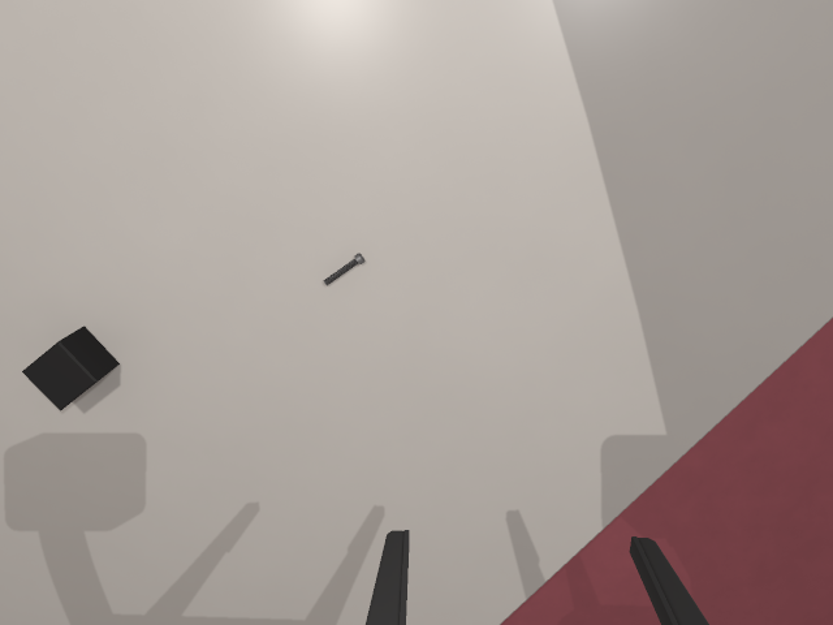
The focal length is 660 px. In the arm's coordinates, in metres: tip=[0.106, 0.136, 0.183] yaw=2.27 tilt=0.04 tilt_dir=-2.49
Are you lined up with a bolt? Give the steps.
Bolt: at (345, 268)
Spot straight below the gripper: (465, 299)
Error right in the image ~ -0.070 m
Error up in the image ~ 0.017 m
Image right, in the arm's axes = (cos(yaw), sin(yaw)) = (cos(2.27), sin(2.27)) = (-0.644, 0.765)
Image up, in the arm's axes = (-sin(yaw), cos(yaw)) = (-0.765, -0.644)
Move = error right * image right + error up * image up = -0.070 * (-0.644, 0.765) + 0.017 * (-0.765, -0.644) = (0.032, -0.064) m
Target = tip + move = (0.106, 0.136) + (0.032, -0.064) = (0.138, 0.072) m
Length of the move = sqrt(0.032**2 + (-0.064)**2) = 0.072 m
Lined up (within 0.02 m)? 0.072 >= 0.02, so no
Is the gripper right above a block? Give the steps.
Block: at (70, 367)
Spot straight below the gripper: (465, 299)
Error right in the image ~ -0.221 m
Error up in the image ~ -0.038 m
Image right, in the arm's axes = (cos(yaw), sin(yaw)) = (cos(2.27), sin(2.27)) = (-0.644, 0.765)
Image up, in the arm's axes = (-sin(yaw), cos(yaw)) = (-0.765, -0.644)
Move = error right * image right + error up * image up = -0.221 * (-0.644, 0.765) + (-0.038) * (-0.765, -0.644) = (0.171, -0.145) m
Target = tip + move = (0.106, 0.136) + (0.171, -0.145) = (0.277, -0.009) m
Length of the move = sqrt(0.171**2 + (-0.145)**2) = 0.224 m
Lined up (within 0.02 m)? 0.224 >= 0.02, so no
